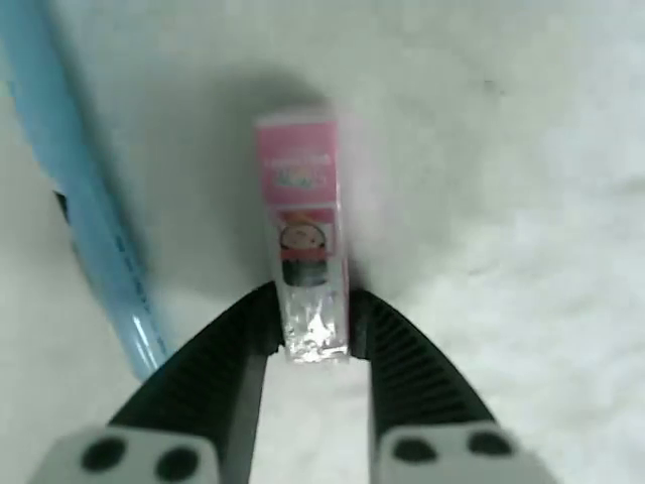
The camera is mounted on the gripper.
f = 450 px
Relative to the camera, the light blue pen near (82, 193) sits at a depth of 4.7 inches.
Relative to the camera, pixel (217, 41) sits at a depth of 4.1 inches.
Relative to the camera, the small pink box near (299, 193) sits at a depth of 4.0 inches.
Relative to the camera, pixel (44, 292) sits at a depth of 5.2 inches.
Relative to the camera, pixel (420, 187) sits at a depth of 4.6 inches.
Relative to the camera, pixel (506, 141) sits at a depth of 4.4 inches.
